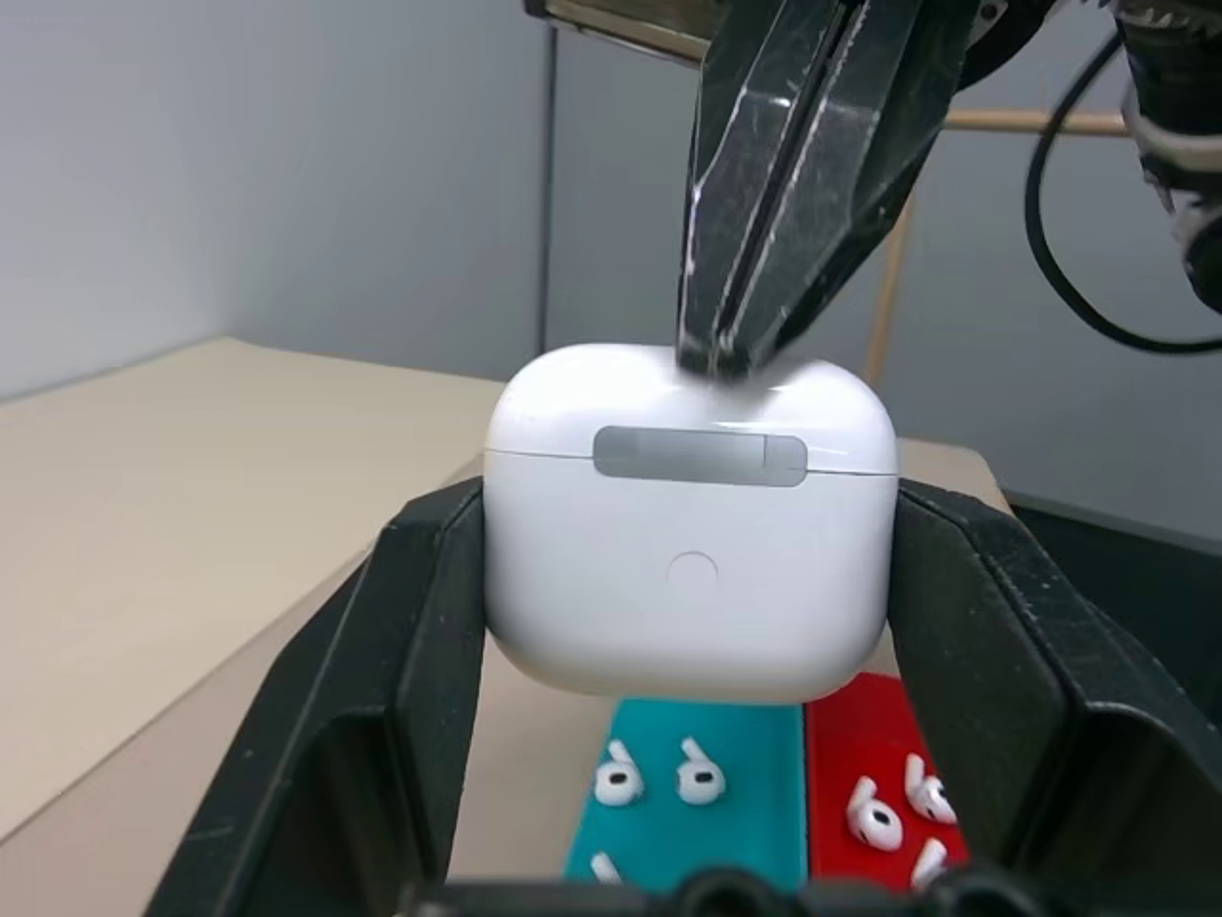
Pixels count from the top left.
Q1. Is the small glossy white hinged case more than 30 millimeters wide, edge to edge? Reply YES or NO.
A1. YES

Q2. What's the distance between the lid located at x=583, y=390 and the small glossy white hinged case located at x=690, y=530 in mm? Just the number.
A2. 21

